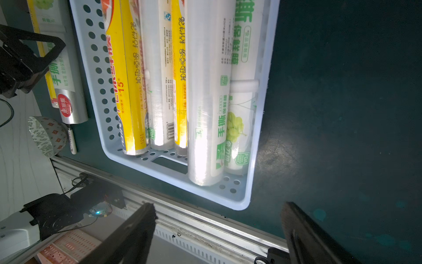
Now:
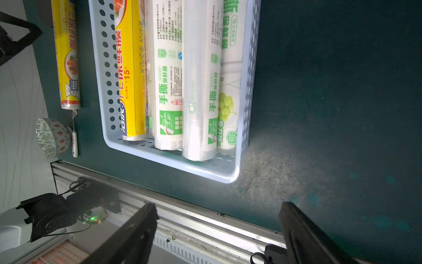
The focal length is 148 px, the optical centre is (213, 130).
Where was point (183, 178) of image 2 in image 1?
hidden
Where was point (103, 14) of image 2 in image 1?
[88, 11]
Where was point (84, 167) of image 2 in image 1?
[84, 162]
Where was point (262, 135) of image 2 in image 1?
[270, 150]
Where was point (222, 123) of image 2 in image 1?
[230, 144]
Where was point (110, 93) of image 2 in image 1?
[105, 102]
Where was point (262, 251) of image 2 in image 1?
[265, 253]
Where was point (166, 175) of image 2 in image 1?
hidden
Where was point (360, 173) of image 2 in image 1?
[370, 195]
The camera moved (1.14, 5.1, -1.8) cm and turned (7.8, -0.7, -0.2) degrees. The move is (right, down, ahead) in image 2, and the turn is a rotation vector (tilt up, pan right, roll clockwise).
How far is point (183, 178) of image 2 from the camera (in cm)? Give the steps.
Match in image 1: hidden, so can't triangulate
Estimated depth ≈ 31.7 cm
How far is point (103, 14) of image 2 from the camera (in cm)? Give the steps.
Match in image 1: (88, 11)
Lens distortion: small, but non-square pixels can throw off triangulation
Estimated depth ≈ 23.6 cm
